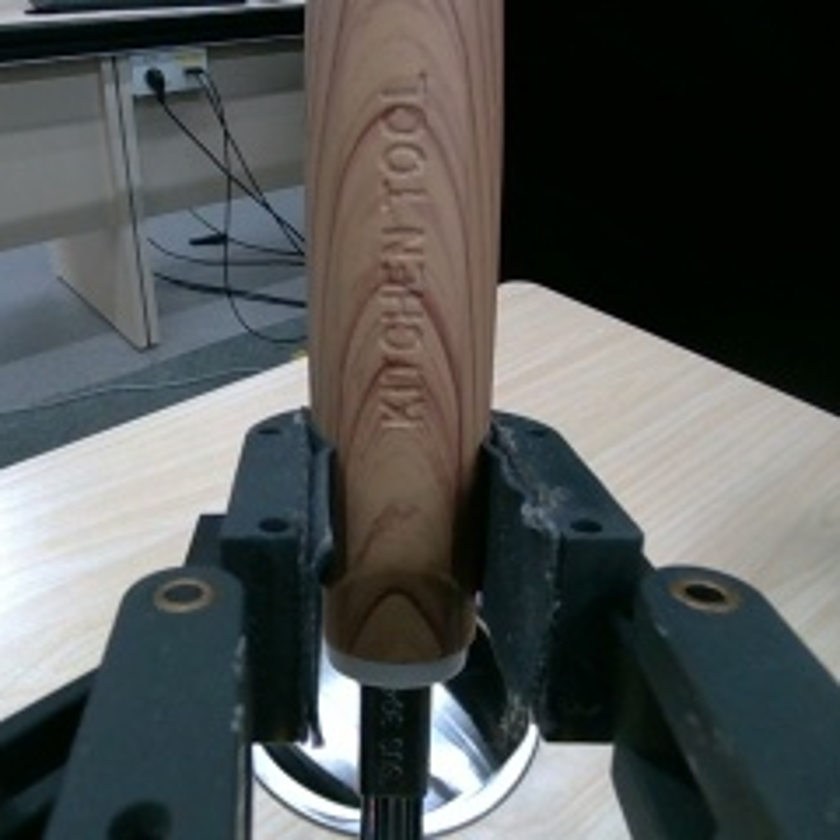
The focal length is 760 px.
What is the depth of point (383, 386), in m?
0.095
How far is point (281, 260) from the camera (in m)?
2.113
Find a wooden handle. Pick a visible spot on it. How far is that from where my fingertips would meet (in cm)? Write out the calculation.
Where the fingertips would meet: at (400, 470), depth ≈ 11.4 cm
Wooden handle: at (400, 316), depth ≈ 9.3 cm
Forward = object depth - fingertip depth = 9.3 - 11.4 = -2.1 cm
Right of the fingertips ≈ -0.2 cm
Down from the fingertips ≈ -2.0 cm
Distance = √(forward² + right² + down²) = √((-2.1)² + (-0.2)² + (-2.0)²) = 2.9 cm
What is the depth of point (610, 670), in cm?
7.8
